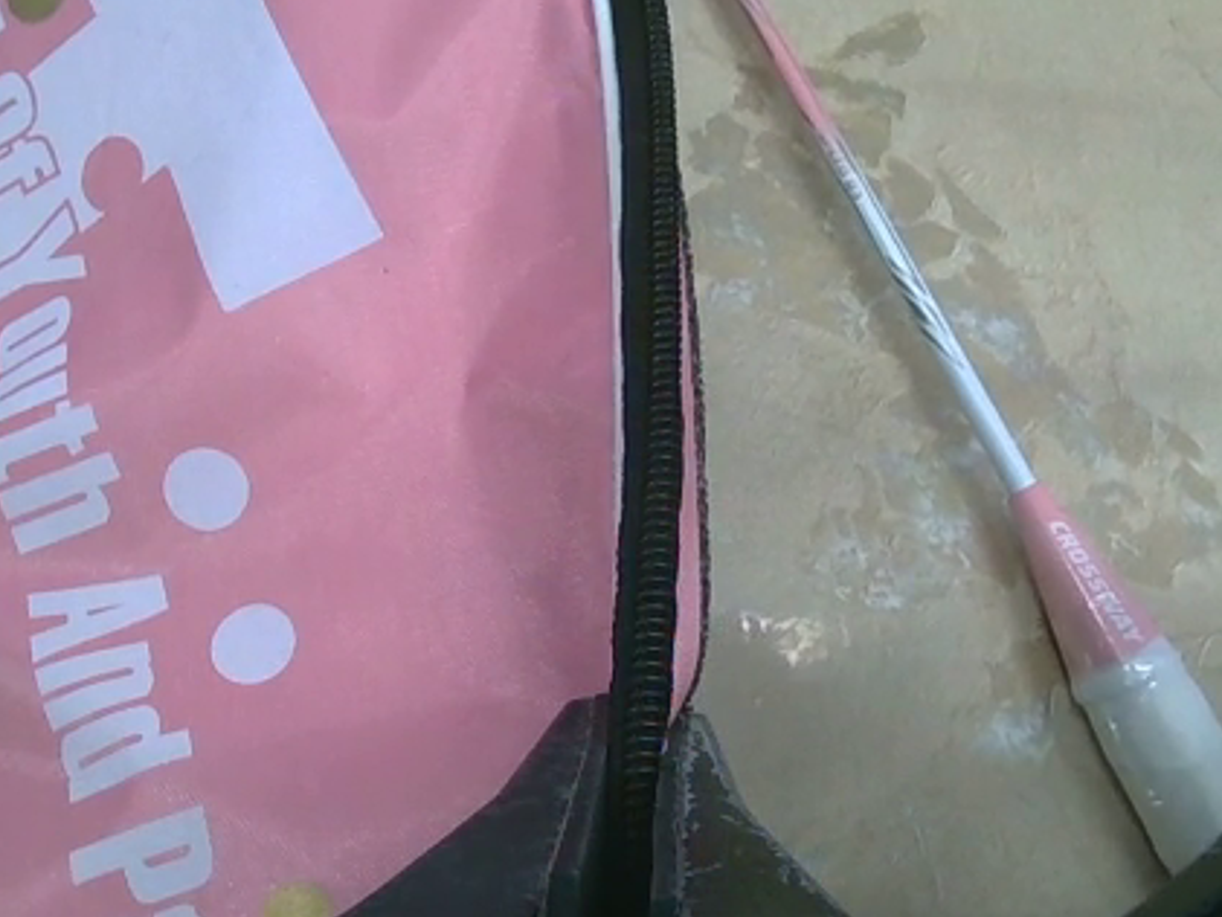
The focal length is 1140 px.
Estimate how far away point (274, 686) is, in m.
0.165
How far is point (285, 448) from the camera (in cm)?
17.0
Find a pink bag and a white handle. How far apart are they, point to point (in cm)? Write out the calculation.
Pink bag: pixel (227, 465), depth ~ 17.2 cm
White handle: pixel (1188, 784), depth ~ 24.4 cm
Gap in the image plane ~ 18.9 cm
Depth gap = 24.4 - 17.2 = 7.2 cm
Total distance = sqrt(gap in the image plane**2 + depth gap**2) = sqrt(18.9**2 + 7.2**2) = 20.2 cm
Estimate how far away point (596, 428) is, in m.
0.159
